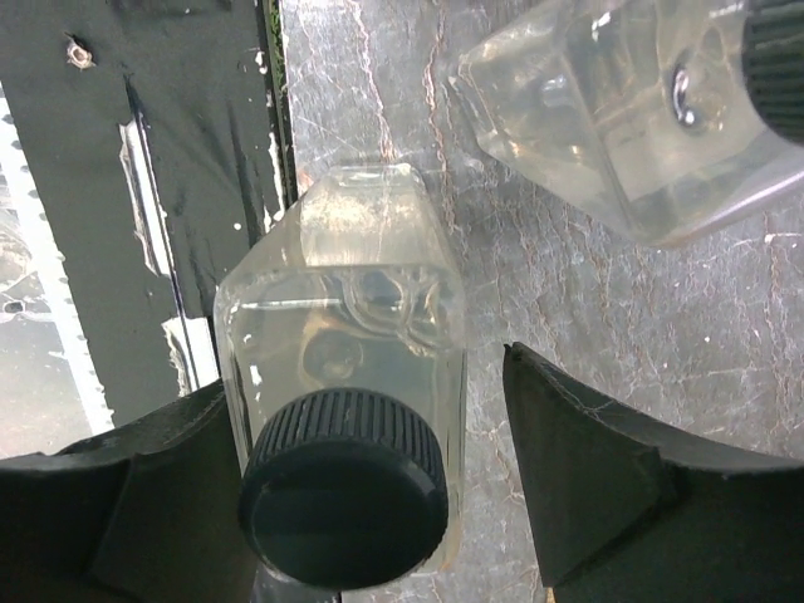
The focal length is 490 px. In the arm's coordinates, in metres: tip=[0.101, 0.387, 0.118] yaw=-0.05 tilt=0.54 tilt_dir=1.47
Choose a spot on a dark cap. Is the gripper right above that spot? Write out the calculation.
Dark cap: at (346, 415)
Spot straight below the gripper: (395, 358)
Error right in the image ≈ -0.009 m
Error up in the image ≈ 0.024 m, after correcting for the viewing angle (in raw pixels, the point is below the landing spot)
Image right, in the arm's axes = (cos(yaw), sin(yaw)) = (cos(-0.05), sin(-0.05)) = (0.999, -0.050)
Image up, in the arm's axes = (-sin(yaw), cos(yaw)) = (0.050, 0.999)
Move = error right × image right + error up × image up = -0.009 × (0.999, -0.050) + 0.024 × (0.050, 0.999) = (-0.008, 0.024) m
New position = tip + move = (0.101, 0.387) + (-0.008, 0.024) = (0.093, 0.411) m
Distance to move = √((-0.008)² + 0.024²) = 0.025 m
Lined up (within 0.02 m)? 0.025 ≥ 0.02, so no
